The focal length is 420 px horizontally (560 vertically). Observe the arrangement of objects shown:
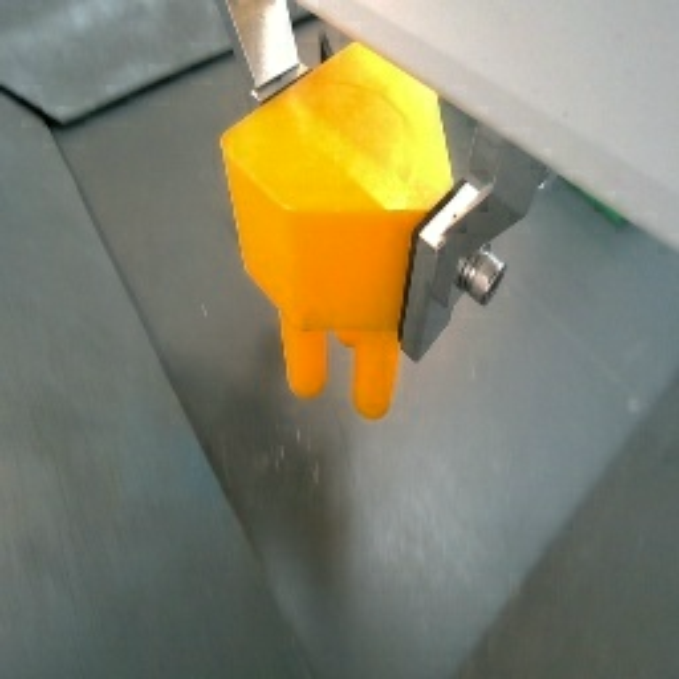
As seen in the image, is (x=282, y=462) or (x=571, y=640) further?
(x=282, y=462)

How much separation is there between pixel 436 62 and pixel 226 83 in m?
0.456

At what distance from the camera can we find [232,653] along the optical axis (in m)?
0.183

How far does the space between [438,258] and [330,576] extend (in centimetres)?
17.5

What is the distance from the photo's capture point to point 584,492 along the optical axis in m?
0.251

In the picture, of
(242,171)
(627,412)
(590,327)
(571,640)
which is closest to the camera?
(242,171)

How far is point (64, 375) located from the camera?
22.6 centimetres

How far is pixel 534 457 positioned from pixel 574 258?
0.497 ft

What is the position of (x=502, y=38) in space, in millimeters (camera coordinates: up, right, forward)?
(35, 27, 64)

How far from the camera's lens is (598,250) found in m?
0.344

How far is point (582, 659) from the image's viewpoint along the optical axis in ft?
0.578

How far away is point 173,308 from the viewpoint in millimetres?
319

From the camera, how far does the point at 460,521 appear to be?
244 mm

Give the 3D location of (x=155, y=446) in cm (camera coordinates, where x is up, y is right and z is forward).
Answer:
(-4.5, -9.9, 23.1)

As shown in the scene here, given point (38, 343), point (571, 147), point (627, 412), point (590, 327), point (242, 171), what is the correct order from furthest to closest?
point (590, 327)
point (627, 412)
point (38, 343)
point (242, 171)
point (571, 147)

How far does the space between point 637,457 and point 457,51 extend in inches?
10.01

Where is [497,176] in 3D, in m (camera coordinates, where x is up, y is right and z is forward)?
(0.027, 0.037, 0.091)

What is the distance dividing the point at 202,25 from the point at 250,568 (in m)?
0.461

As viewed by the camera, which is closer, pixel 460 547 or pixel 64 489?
pixel 64 489

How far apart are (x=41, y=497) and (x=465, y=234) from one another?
189 mm

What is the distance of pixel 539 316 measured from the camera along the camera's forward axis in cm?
31.3

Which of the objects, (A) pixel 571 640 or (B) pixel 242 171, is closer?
(B) pixel 242 171

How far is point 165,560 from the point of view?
0.192 m
